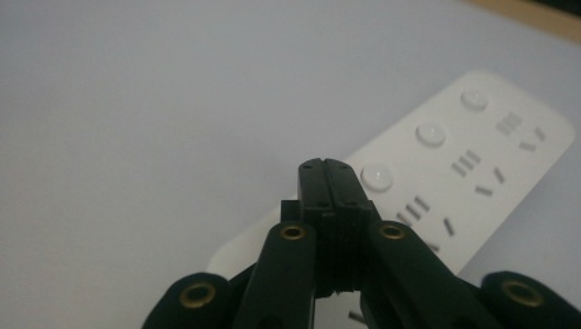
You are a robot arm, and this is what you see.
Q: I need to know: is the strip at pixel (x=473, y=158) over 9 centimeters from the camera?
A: Yes.
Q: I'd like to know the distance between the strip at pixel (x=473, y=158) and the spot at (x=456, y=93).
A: 4.7 centimeters.
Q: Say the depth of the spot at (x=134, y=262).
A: 14.3 centimeters.
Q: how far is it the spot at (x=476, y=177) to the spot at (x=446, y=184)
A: 1.7 centimeters.
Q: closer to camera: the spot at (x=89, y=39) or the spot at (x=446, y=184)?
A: The spot at (x=446, y=184).
